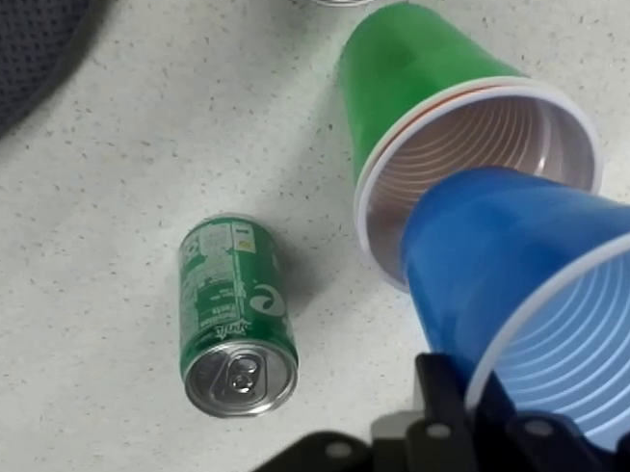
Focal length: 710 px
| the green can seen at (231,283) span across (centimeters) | 5.4 |
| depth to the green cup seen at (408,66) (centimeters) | 25.9 |
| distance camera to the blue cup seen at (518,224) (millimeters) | 166 |
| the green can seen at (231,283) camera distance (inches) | 13.9 |
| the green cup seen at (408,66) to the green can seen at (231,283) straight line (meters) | 0.141 |
